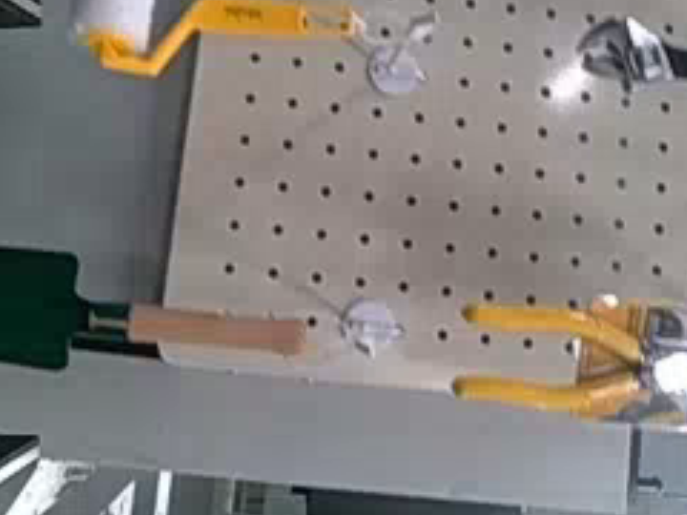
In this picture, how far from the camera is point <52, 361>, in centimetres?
31.9

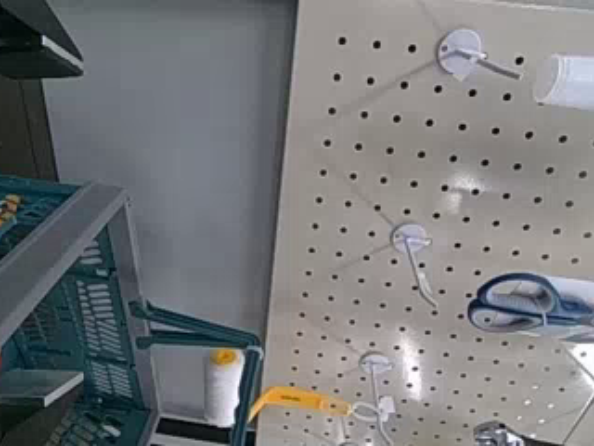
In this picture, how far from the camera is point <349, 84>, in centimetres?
35.4

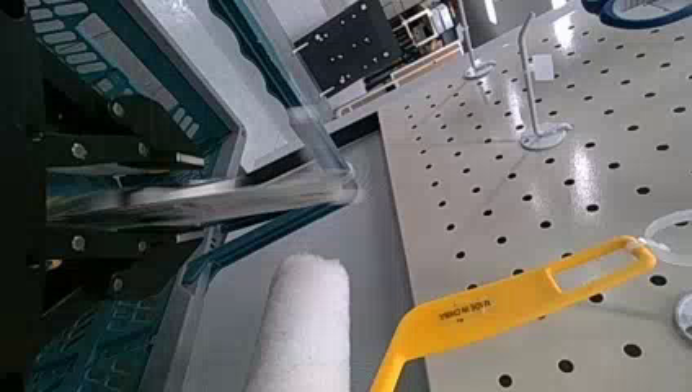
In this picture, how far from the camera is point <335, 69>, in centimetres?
436.7

